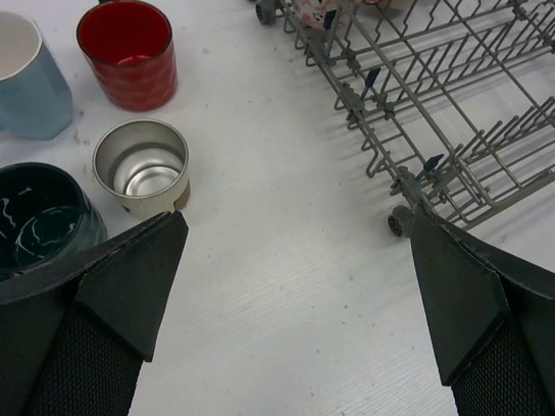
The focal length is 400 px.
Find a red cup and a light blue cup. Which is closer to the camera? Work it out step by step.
Red cup: pixel (122, 34), depth: about 43.4 cm
Light blue cup: pixel (26, 92), depth: about 34.3 cm
Depths: 34.3 < 43.4
Closer to the camera: light blue cup
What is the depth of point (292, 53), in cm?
52.5
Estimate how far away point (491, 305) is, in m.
0.086
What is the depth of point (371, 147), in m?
0.458
